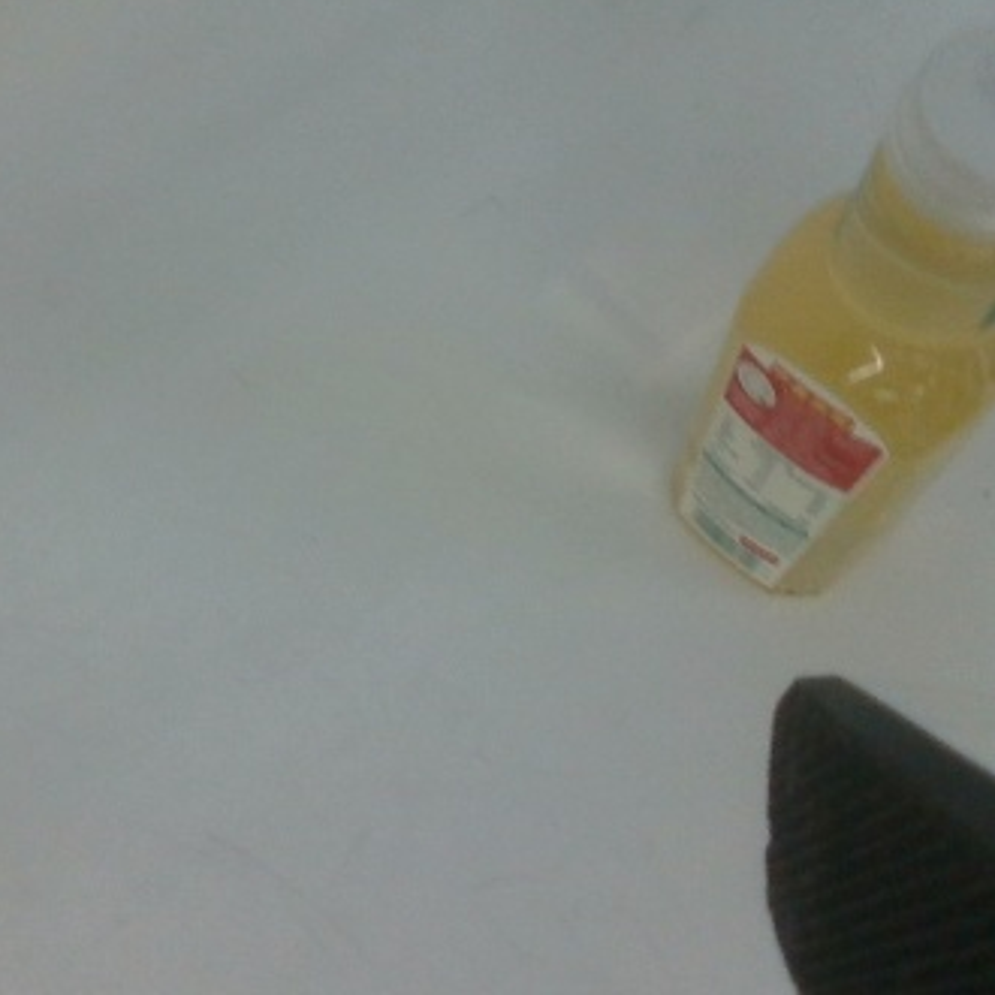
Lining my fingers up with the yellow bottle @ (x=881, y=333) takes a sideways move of 11.6 centimetres to the right.
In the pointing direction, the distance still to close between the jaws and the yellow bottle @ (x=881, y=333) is 18.3 centimetres.
